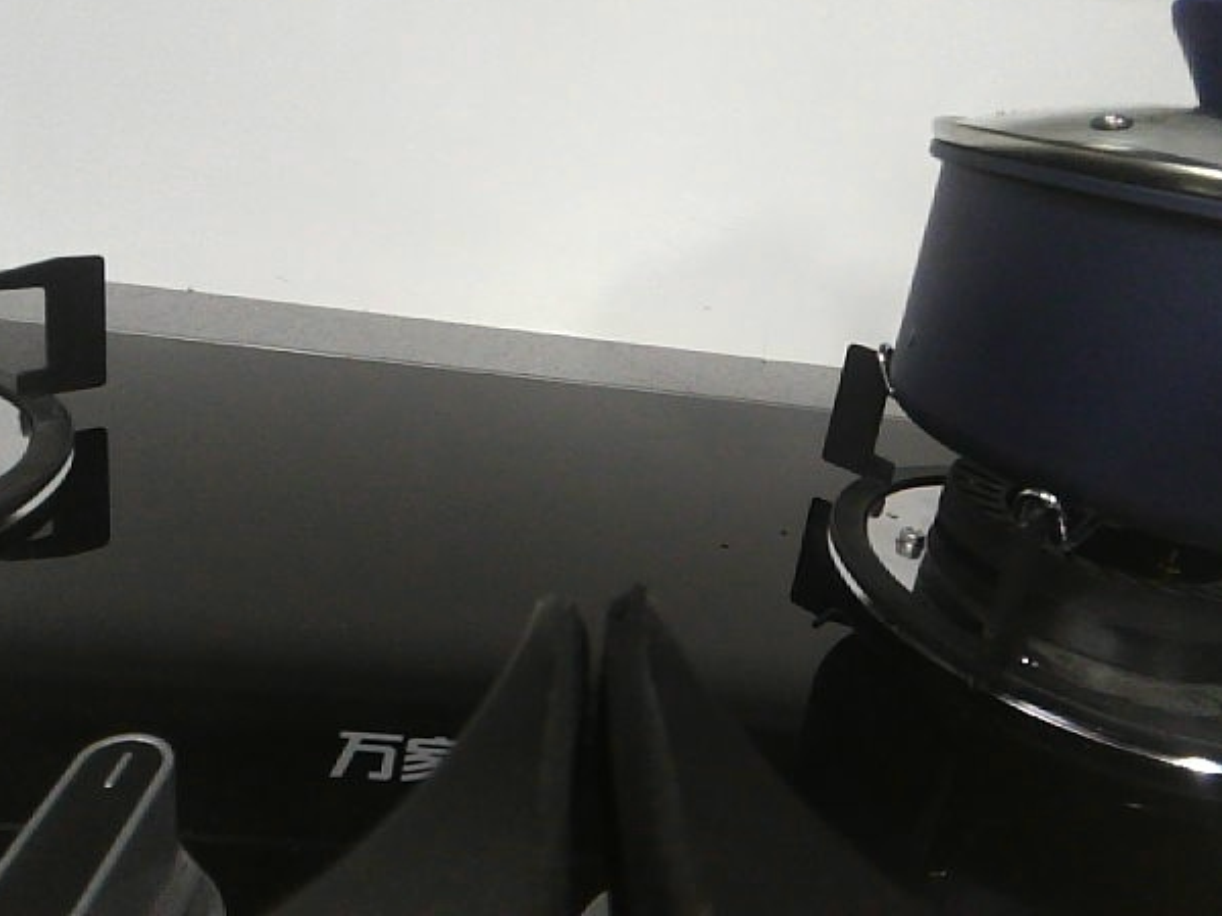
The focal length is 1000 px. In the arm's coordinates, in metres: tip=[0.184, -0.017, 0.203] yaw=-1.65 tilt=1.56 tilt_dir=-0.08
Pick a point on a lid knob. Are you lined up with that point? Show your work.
Lid knob: at (1212, 19)
Spot straight below the gripper: below the image
Gap right in the image: about 0.160 m
Gap up in the image: about 0.193 m
Image right, in the arm's axes = (cos(yaw), sin(yaw)) = (cos(-1.65), sin(-1.65)) = (-0.079, -0.997)
Image up, in the arm's axes = (-sin(yaw), cos(yaw)) = (0.997, -0.079)
Move = gap right * image right + gap up * image up = 0.160 * (-0.079, -0.997) + 0.193 * (0.997, -0.079) = (0.180, -0.175) m
Goal = tip + move = (0.184, -0.017) + (0.180, -0.175) = (0.364, -0.192) m
Distance to move = sqrt(0.180^2 + (-0.175)^2) = 0.251 m
Lined up (within 0.02 m)? 0.251 >= 0.02, so no
